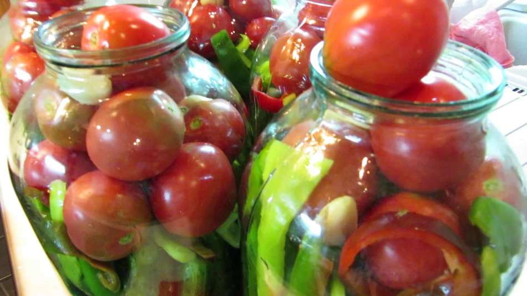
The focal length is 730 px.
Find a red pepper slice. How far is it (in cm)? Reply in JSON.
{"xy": [416, 208], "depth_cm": 33.8}
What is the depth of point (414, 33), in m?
0.331
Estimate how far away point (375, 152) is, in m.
0.347
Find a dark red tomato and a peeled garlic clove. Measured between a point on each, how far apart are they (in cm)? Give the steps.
Dark red tomato: pixel (428, 153), depth ≈ 33.5 cm
Peeled garlic clove: pixel (86, 87), depth ≈ 39.7 cm
Difference across the image ≈ 17.7 cm
Depth difference = 39.7 - 33.5 = 6.2 cm
Straight-line distance = √(difference across the image² + depth difference²) = √(17.7² + 6.2²) = 18.8 cm
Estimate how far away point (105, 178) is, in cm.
38.5
